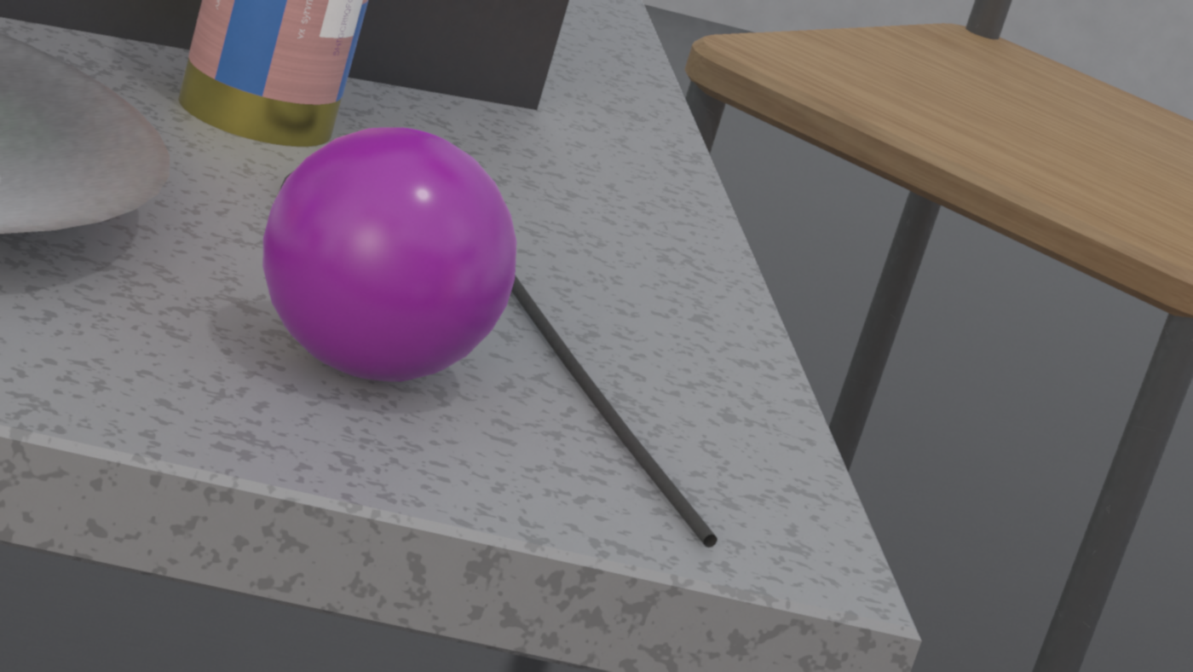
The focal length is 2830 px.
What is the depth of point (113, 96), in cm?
84.5
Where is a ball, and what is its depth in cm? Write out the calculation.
Pixel: (389, 254)
Opposite edges: (300, 164), (479, 343)
Apparent size = √((479 - 300)² + (343 - 164)²) = 253 px
Real size ≈ 6.5 cm
Depth = focal length · real size / apparent size = 2830 · 6.5 / 253 = 72.7 cm
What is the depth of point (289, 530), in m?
0.672
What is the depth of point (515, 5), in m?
1.025
